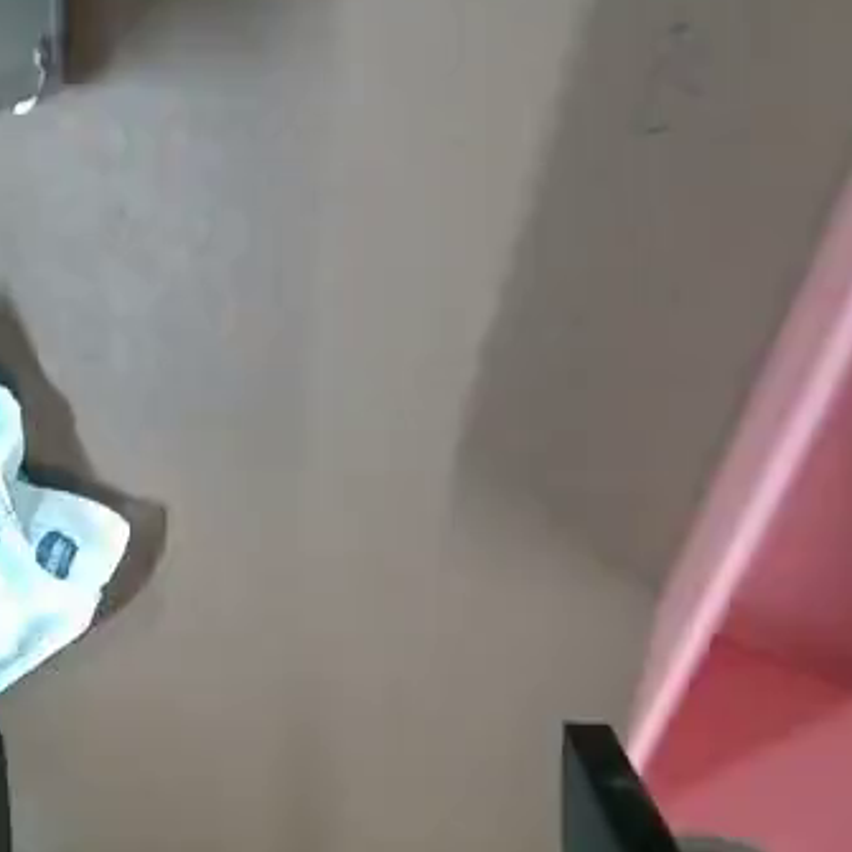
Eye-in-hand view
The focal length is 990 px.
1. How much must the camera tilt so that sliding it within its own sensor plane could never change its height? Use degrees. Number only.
31
